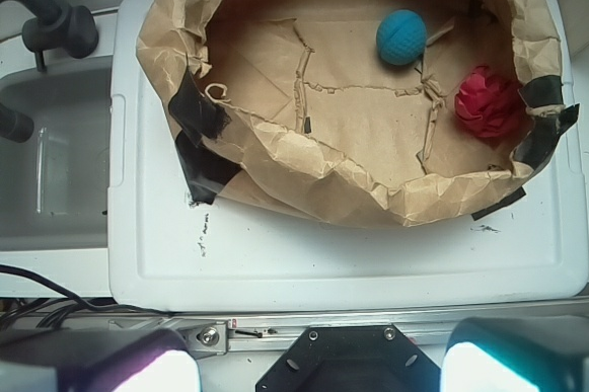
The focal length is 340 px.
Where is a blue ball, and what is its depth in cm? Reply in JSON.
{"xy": [402, 35], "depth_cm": 25.9}
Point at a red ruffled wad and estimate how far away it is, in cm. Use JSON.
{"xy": [492, 103], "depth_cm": 25.3}
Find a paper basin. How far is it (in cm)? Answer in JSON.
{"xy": [305, 155], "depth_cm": 18.1}
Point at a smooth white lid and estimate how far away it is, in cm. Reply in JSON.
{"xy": [355, 257], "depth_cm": 27.7}
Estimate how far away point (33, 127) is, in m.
0.29
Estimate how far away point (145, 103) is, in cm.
28.7
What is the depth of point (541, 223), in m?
0.28
